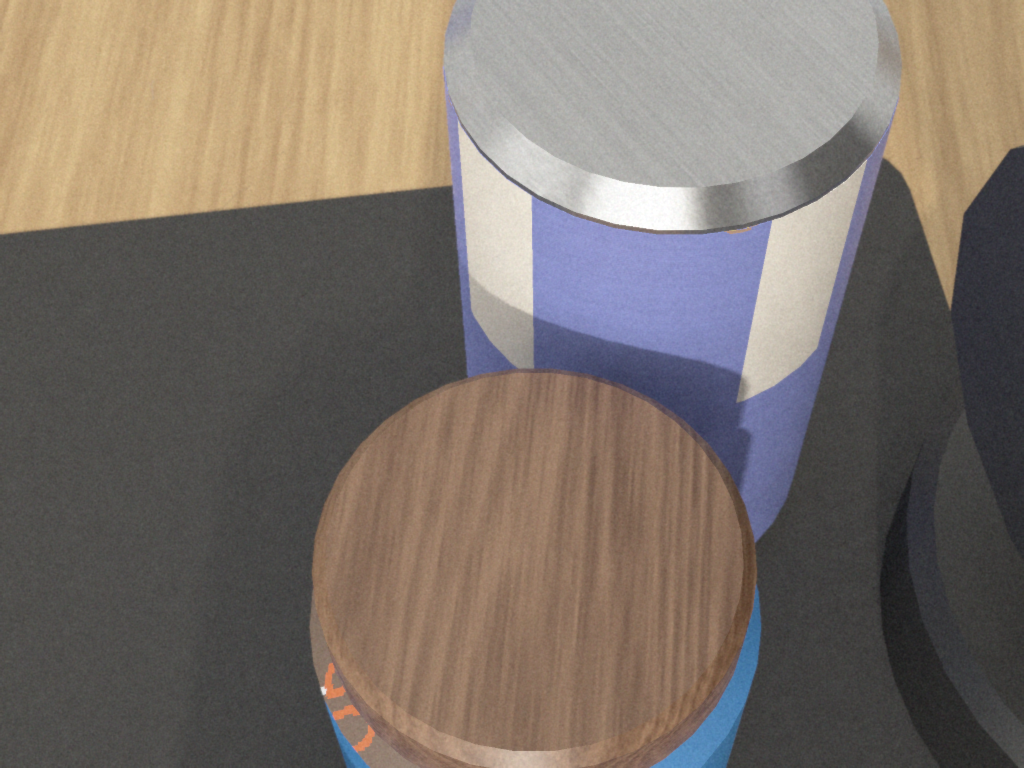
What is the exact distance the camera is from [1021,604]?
0.269 meters

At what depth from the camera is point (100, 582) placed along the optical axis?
0.313 metres

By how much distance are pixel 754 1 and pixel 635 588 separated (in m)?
0.086

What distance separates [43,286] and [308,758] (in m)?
0.128

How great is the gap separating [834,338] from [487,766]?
17.1 cm

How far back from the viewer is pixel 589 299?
0.227 metres

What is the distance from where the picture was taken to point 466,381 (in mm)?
226

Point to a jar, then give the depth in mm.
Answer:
(535, 583), 208 mm

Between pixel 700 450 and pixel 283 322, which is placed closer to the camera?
pixel 700 450

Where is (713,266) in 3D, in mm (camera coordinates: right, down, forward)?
(28, -16, 217)

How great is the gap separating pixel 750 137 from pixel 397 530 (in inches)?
2.82

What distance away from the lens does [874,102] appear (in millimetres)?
217

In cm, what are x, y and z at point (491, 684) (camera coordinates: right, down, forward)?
(-0.3, 3.8, 20.1)

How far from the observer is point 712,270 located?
0.218 m

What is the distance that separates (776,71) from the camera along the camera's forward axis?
219 millimetres

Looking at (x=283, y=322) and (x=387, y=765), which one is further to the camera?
(x=283, y=322)

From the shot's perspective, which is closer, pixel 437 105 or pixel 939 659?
pixel 939 659

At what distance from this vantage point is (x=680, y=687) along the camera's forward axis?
0.200 m
